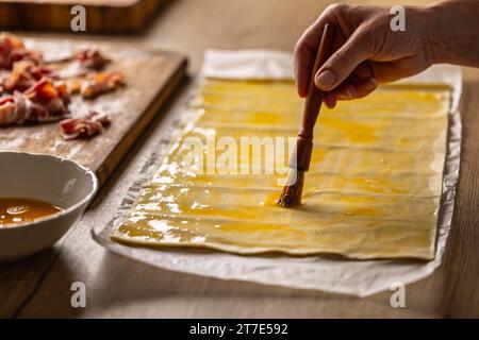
The span of the rolled bacon slice at pixel column 84, row 125 along its longest direction is 5 cm.
The distance separating the puff pastry sheet at pixel column 341, row 177 and the white parchment paper at pixel column 297, row 267 is roughly 16 cm.
